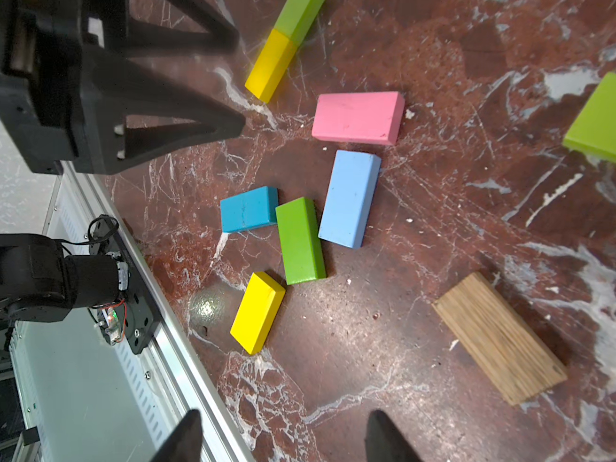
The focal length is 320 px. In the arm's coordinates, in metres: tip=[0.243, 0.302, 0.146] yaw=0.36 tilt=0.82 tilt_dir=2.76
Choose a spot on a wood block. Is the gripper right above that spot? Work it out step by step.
Wood block: pixel (520, 364)
Where the gripper would land: (418, 336)
Offset right in the picture ≈ 0.053 m
Offset up in the picture ≈ -0.003 m
Picture right, in the arm's axes = (cos(yaw), sin(yaw)) = (cos(0.36), sin(0.36)) = (0.936, 0.352)
Picture up, in the arm's axes = (-sin(yaw), cos(yaw)) = (-0.352, 0.936)
Move = offset right × picture right + offset up × picture up = 0.053 × (0.936, 0.352) + (-0.003) × (-0.352, 0.936) = (0.051, 0.016) m
Target = tip + move = (0.243, 0.302) + (0.051, 0.016) = (0.294, 0.318) m
Distance to move = √(0.051² + 0.016²) = 0.053 m
Lined up (within 0.02 m)? 0.053 ≥ 0.02, so no
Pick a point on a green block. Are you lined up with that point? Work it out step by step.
Green block: pixel (298, 223)
Where the gripper would land: (418, 336)
Offset right in the picture ≈ -0.083 m
Offset up in the picture ≈ 0.071 m
Picture right, in the arm's axes = (cos(yaw), sin(yaw)) = (cos(0.36), sin(0.36)) = (0.936, 0.352)
Picture up, in the arm's axes = (-sin(yaw), cos(yaw)) = (-0.352, 0.936)
Move = offset right × picture right + offset up × picture up = -0.083 × (0.936, 0.352) + 0.071 × (-0.352, 0.936) = (-0.103, 0.037) m
Target = tip + move = (0.243, 0.302) + (-0.103, 0.037) = (0.140, 0.339) m
Distance to move = √((-0.103)² + 0.037²) = 0.109 m
Lined up (within 0.02 m)? 0.109 ≥ 0.02, so no
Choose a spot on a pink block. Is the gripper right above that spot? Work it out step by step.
Pink block: pixel (354, 117)
Where the gripper would land: (418, 336)
Offset right in the picture ≈ -0.034 m
Offset up in the picture ≈ 0.136 m
Picture right, in the arm's axes = (cos(yaw), sin(yaw)) = (cos(0.36), sin(0.36)) = (0.936, 0.352)
Picture up, in the arm's axes = (-sin(yaw), cos(yaw)) = (-0.352, 0.936)
Move = offset right × picture right + offset up × picture up = -0.034 × (0.936, 0.352) + 0.136 × (-0.352, 0.936) = (-0.080, 0.115) m
Target = tip + move = (0.243, 0.302) + (-0.080, 0.115) = (0.163, 0.417) m
Distance to move = √((-0.080)² + 0.115²) = 0.140 m
Lined up (within 0.02 m)? 0.140 ≥ 0.02, so no
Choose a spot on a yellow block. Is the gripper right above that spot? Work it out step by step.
Yellow block: pixel (263, 295)
Where the gripper would land: (418, 336)
Offset right in the picture ≈ -0.119 m
Offset up in the picture ≈ 0.017 m
Picture right, in the arm's axes = (cos(yaw), sin(yaw)) = (cos(0.36), sin(0.36)) = (0.936, 0.352)
Picture up, in the arm's axes = (-sin(yaw), cos(yaw)) = (-0.352, 0.936)
Move = offset right × picture right + offset up × picture up = -0.119 × (0.936, 0.352) + 0.017 × (-0.352, 0.936) = (-0.117, -0.026) m
Target = tip + move = (0.243, 0.302) + (-0.117, -0.026) = (0.126, 0.276) m
Distance to move = √((-0.117)² + (-0.026)²) = 0.120 m
Lined up (within 0.02 m)? 0.120 ≥ 0.02, so no
